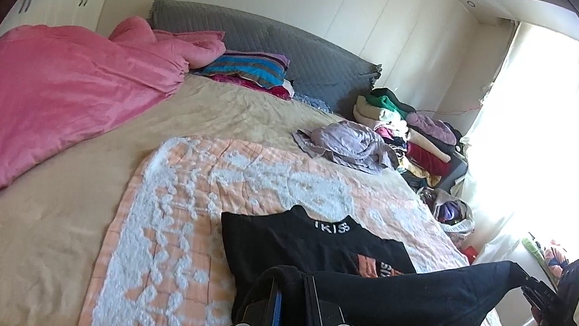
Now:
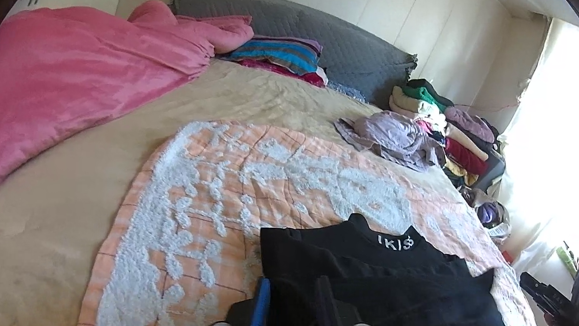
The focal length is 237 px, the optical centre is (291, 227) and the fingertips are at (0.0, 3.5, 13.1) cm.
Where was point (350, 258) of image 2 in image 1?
[288, 234]
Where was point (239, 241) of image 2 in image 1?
[206, 223]
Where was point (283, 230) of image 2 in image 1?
[238, 215]
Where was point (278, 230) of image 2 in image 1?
[235, 215]
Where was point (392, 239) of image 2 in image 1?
[327, 225]
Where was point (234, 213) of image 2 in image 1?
[203, 205]
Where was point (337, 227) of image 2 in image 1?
[281, 214]
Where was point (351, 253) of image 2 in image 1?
[290, 232]
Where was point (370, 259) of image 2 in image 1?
[305, 237]
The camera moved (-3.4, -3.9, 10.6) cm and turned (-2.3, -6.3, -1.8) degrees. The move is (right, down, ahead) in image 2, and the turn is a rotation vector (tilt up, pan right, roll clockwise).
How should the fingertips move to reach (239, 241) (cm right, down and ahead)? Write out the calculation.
In image 1: (206, 223)
Lens distortion: small
Corrected for the turn = (206, 223) rotated by (2.3, 6.3, 1.8) degrees = (235, 212)
Disparity in y = 212 − 241 = -29 px
Pixels from centre = 212 − 227 = -15 px
Depth = (focal length × move down − pixels from centre × move ahead) ÷ disparity = (237 × (-3.9) − (-15) × 10.6) ÷ (-29) = (-924.3 − (-159)) ÷ (-29) = -765.3 ÷ (-29) = 26.4 cm
Right of the camera ≈ -6.0 cm
Down from the camera ≈ 1.5 cm
Offset = (right, down, depth) − fingertips = (-6.0, 1.5, 26.4) − (0.0, 3.5, 13.1) = (-6.0, -2.0, 13.3) cm
Between the fingers? no
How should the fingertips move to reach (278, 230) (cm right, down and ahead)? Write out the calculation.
In image 1: (235, 215)
Lens distortion: small
Corrected for the turn = (235, 215) rotated by (2.3, 6.3, 1.8) degrees = (262, 204)
Disparity in y = 204 − 230 = -26 px
Pixels from centre = 204 − 227 = -23 px
Depth = (focal length × move down − pixels from centre × move ahead) ÷ disparity = (237 × (-3.9) − (-23) × 10.6) ÷ (-26) = (-924.3 − (-243.8)) ÷ (-26) = -680.5 ÷ (-26) = 26.2 cm
Right of the camera = (x − centre x) × depth ÷ focal length = (278 − 291) × 26.2 ÷ 237 = -1.4 cm
Down from the camera = (y − centre y) × depth ÷ focal length = (230 − 227) × 26.2 ÷ 237 = 0.3 cm
Offset = (right, down, depth) − fingertips = (-1.4, 0.3, 26.2) − (0.0, 3.5, 13.1) = (-1.4, -3.2, 13.1) cm
Between the fingers? no
